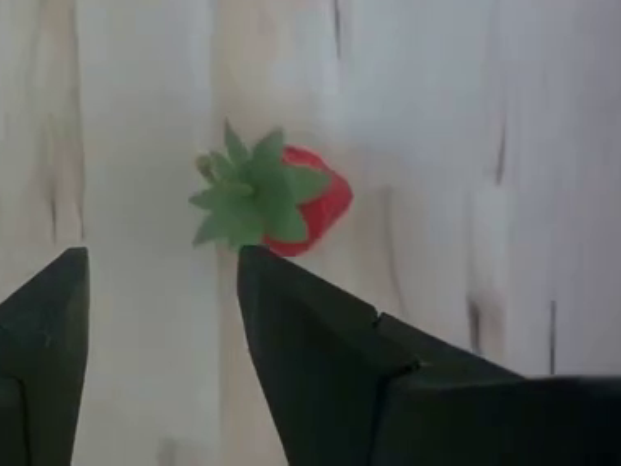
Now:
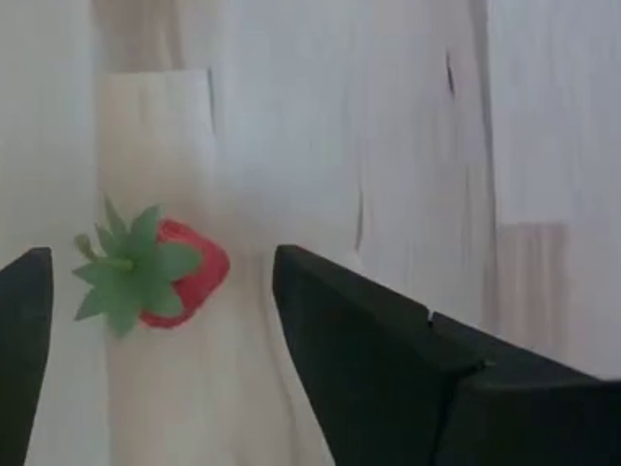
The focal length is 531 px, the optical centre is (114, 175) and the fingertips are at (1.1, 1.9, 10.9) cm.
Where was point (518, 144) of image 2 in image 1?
out of view
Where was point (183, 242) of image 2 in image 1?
[308, 167]
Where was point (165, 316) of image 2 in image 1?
[289, 242]
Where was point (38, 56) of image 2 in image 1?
out of view
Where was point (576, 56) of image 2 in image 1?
out of view
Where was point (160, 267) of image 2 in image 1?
[285, 191]
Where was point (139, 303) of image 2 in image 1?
[261, 228]
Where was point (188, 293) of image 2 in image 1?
[313, 219]
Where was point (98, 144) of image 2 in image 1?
[214, 68]
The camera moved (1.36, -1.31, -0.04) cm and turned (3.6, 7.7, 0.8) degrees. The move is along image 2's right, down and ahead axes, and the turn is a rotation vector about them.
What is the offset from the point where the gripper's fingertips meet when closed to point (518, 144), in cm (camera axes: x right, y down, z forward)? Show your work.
In image 1: out of view, so can't triangulate
Depth by eye ≈ 17.2 cm
Right of the camera ≈ 13.3 cm
Down from the camera ≈ -1.0 cm
From the fingertips = (right, down, depth) - fingertips = (13.3, -1.0, 17.2) - (1.1, 1.9, 10.9) = (12.2, -2.9, 6.3) cm
Between the fingers? no
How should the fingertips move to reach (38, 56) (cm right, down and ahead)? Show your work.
In image 1: out of view, so can't triangulate
Depth by eye ≈ 17.5 cm
Right of the camera = (x - centre x) × depth / focal length = (38 - 114) × 17.5 / 531 = -2.5 cm
Down from the camera = (y - centre y) × depth / focal length = (56 - 175) × 17.5 / 531 = -3.9 cm
From the fingertips = (right, down, depth) - fingertips = (-2.5, -3.9, 17.5) - (1.1, 1.9, 10.9) = (-3.6, -5.8, 6.6) cm
Between the fingers? no
